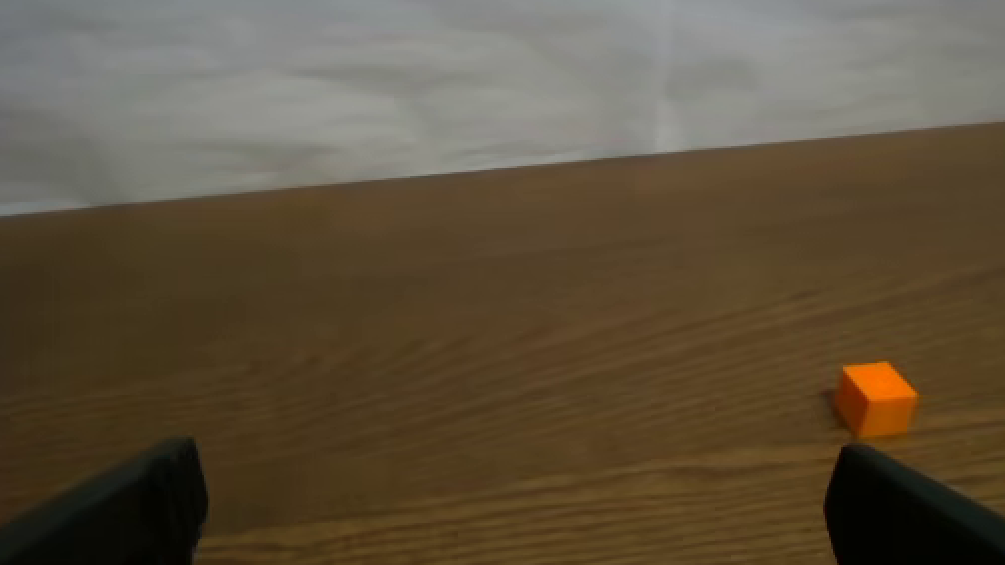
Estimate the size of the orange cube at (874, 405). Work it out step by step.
True size ≈ 3.8 cm
Endpoints: (874, 361), (874, 437)
Apparent size = 437 - 361 = 76 px
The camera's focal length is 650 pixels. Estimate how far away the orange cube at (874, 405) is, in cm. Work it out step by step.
Distance from the camera = focal length × true size / apparent size = 650 × 3.8 / 76 = 32.5 cm
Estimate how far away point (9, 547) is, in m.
0.067
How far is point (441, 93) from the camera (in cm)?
60.4
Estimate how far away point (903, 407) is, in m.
0.321
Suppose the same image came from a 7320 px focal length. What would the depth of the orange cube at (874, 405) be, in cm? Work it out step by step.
Distance from the camera = focal length × true size / apparent size = 7320 × 3.8 / 76 = 366.0 cm
